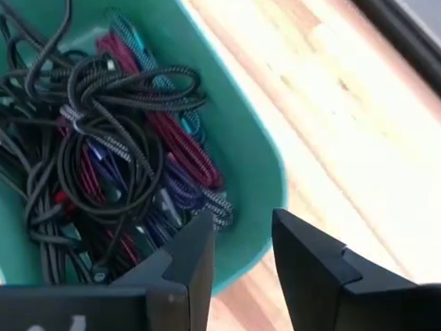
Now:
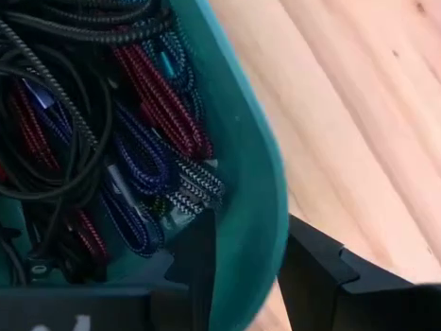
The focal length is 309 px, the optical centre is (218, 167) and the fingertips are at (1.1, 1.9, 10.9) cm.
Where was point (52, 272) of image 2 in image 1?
[110, 278]
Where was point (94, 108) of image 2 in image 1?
[150, 152]
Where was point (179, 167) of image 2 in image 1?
[207, 189]
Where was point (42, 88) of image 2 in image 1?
[100, 145]
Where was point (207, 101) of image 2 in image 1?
[215, 149]
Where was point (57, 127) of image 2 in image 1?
[108, 172]
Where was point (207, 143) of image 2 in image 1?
[219, 176]
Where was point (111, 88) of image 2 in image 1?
[159, 140]
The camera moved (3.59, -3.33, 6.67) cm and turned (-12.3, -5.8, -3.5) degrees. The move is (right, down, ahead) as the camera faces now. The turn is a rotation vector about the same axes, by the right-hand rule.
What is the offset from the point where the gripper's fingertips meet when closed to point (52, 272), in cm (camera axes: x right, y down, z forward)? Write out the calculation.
Match in image 1: (110, 278)
Lens distortion: small
Without the rotation = (110, 278) rotated by (12.3, 5.8, 3.5) degrees = (144, 200)
Parallax in x = 144 - 52 = 92 px
Pixels from centre = 144 - 218 = -74 px
Depth = (focal length * move right - pixels from centre * move ahead) / parallax = (309 * 3.59 - (-74) * 6.67) / 92 = (1109.31 - (-493.58)) / 92 = 1602.89 / 92 = 17.4 cm
Right of the camera = (x - centre x) * depth / focal length = (52 - 218) * 17.4 / 309 = -9.3 cm
Down from the camera = (y - centre y) * depth / focal length = (272 - 167) * 17.4 / 309 = 5.9 cm
From the fingertips = (right, down, depth) - fingertips = (-9.3, 5.9, 17.4) - (1.1, 1.9, 10.9) = (-10.4, 4.0, 6.5) cm
Would closing now pinch that exact spot? no
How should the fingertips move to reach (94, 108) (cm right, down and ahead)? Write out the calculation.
Match in image 1: (150, 152)
Lens distortion: small
Without the rotation = (150, 152) rotated by (12.3, 5.8, 3.5) degrees = (184, 81)
Parallax in x = 184 - 94 = 90 px
Pixels from centre = 184 - 218 = -34 px
Depth = (focal length * move right - pixels from centre * move ahead) / parallax = (309 * 3.59 - (-34) * 6.67) / 90 = (1109.31 - (-226.78)) / 90 = 1336.09 / 90 = 14.8 cm
Right of the camera = (x - centre x) * depth / focal length = (94 - 218) * 14.8 / 309 = -5.9 cm
Down from the camera = (y - centre y) * depth / focal length = (108 - 167) * 14.8 / 309 = -2.8 cm
From the fingertips = (right, down, depth) - fingertips = (-5.9, -2.8, 14.8) - (1.1, 1.9, 10.9) = (-7.0, -4.7, 3.9) cm
Would closing now pinch that exact spot? no
